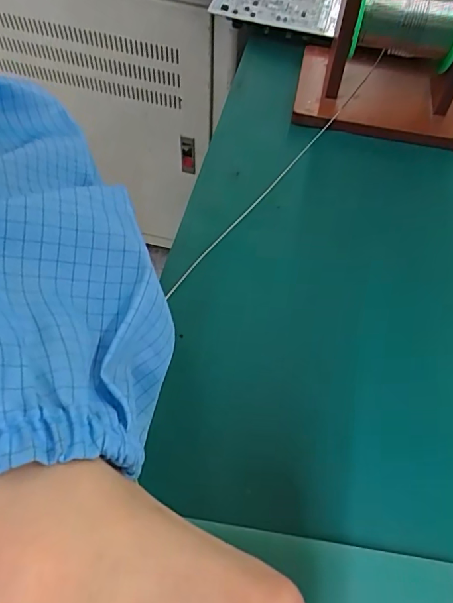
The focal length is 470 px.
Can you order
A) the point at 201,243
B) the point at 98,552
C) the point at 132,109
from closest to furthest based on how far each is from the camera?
the point at 98,552
the point at 201,243
the point at 132,109

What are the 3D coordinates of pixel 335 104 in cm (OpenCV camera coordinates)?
(8.5, -15.4, 35.9)

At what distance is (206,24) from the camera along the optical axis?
2.091 ft

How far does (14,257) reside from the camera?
14.8cm

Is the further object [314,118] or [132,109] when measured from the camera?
[132,109]

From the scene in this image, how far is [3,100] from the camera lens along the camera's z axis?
0.23 m

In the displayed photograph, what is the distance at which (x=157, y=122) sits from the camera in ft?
2.67

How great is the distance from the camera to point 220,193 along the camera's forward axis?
317 millimetres

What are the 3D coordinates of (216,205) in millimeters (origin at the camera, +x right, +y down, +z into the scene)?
(-7, -65, 315)

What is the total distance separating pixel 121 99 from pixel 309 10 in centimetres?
47.8

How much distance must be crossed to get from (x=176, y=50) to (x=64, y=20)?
0.577 feet

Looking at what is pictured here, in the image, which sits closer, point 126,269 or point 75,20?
point 126,269

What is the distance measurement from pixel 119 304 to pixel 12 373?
0.161ft

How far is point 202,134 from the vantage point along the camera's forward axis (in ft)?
2.62

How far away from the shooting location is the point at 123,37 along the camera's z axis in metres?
0.70

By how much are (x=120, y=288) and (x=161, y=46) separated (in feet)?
2.14

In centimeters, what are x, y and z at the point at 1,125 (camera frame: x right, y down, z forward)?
(-10.9, -8.6, 23.2)

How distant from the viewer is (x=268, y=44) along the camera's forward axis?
40.3 cm

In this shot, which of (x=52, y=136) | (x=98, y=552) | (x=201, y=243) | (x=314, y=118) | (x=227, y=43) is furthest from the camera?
(x=227, y=43)

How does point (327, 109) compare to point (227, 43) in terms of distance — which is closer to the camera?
point (327, 109)

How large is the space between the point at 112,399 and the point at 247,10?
383 mm

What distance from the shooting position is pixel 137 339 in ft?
0.53

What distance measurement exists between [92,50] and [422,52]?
57.5 centimetres
